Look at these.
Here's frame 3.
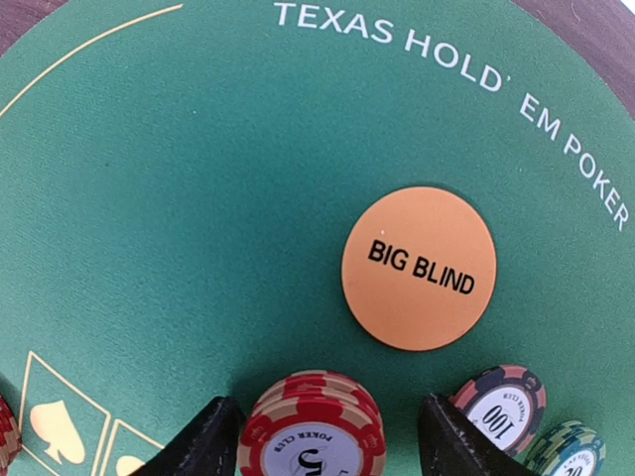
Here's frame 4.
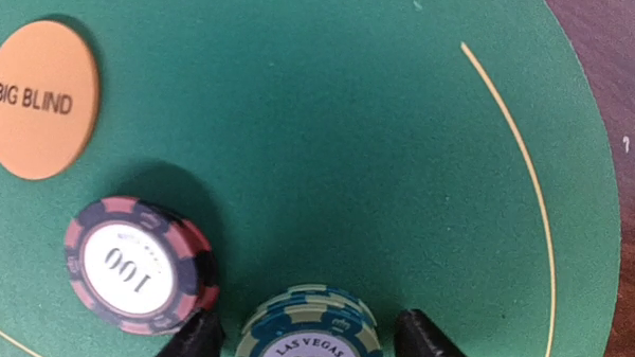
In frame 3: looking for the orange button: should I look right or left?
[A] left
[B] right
[B]
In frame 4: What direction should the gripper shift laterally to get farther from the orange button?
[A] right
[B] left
[A]
